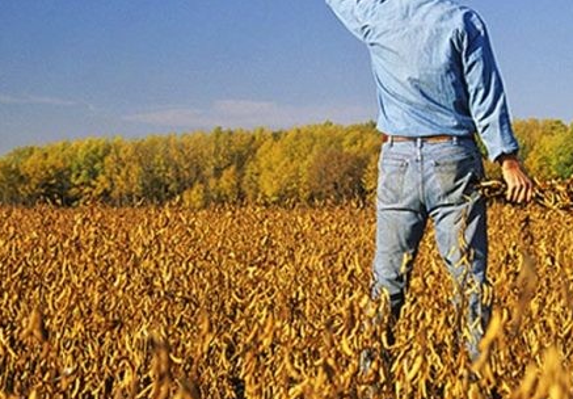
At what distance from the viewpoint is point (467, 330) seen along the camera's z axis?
2.51 m

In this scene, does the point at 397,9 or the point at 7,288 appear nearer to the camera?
the point at 397,9

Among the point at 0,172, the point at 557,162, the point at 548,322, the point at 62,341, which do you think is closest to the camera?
the point at 548,322

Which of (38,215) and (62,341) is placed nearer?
(62,341)

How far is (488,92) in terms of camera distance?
11.8 feet

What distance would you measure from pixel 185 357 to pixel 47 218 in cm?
827

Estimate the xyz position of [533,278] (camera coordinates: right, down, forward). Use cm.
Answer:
(33, 11, 125)

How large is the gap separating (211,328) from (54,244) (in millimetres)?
5048

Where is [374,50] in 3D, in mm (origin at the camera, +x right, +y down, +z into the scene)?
(369, -626, 3905)

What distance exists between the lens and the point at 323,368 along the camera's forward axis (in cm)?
184

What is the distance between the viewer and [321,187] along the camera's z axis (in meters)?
38.2

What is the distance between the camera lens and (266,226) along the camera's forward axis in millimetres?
10297

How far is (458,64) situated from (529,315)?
113 centimetres

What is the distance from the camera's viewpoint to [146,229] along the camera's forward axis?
29.8 ft

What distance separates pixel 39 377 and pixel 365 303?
3.71 feet

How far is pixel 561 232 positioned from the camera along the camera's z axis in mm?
8639

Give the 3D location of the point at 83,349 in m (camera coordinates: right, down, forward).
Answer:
(-0.84, 0.62, 3.91)

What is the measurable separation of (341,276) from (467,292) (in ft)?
9.46

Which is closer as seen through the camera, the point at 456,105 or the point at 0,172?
the point at 456,105

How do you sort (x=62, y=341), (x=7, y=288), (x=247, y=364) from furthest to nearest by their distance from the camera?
(x=7, y=288), (x=62, y=341), (x=247, y=364)

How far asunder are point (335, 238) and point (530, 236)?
636 centimetres

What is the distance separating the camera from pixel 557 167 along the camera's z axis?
36747 mm

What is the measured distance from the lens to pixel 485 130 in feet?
11.6
